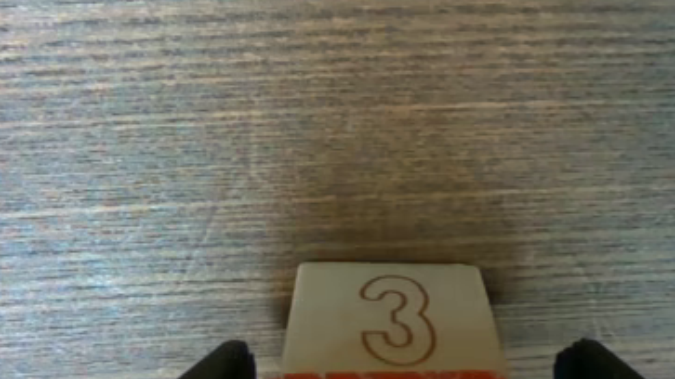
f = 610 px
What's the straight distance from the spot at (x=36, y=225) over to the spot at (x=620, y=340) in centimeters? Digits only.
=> 10.3
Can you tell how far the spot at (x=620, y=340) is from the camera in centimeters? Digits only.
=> 10.8
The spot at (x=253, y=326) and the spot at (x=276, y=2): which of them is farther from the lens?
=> spot at (x=253, y=326)
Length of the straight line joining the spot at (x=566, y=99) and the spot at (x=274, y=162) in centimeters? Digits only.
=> 4.6
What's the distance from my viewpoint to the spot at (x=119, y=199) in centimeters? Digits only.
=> 10.0
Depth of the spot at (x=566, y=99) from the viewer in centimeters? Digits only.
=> 8.8
